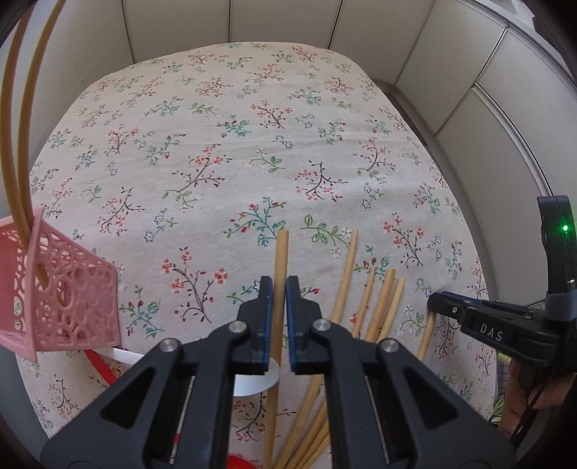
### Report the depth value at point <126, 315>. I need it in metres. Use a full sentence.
Point <126, 315> sits 0.135 m from the camera.

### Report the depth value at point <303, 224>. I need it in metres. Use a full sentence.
Point <303, 224> sits 0.187 m from the camera.

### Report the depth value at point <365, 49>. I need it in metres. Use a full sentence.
Point <365, 49> sits 0.655 m from the camera.

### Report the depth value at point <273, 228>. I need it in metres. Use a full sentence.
Point <273, 228> sits 0.183 m from the camera.

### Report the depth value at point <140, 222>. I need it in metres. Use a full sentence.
Point <140, 222> sits 0.168 m from the camera.

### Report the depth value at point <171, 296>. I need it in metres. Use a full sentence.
Point <171, 296> sits 0.149 m from the camera.

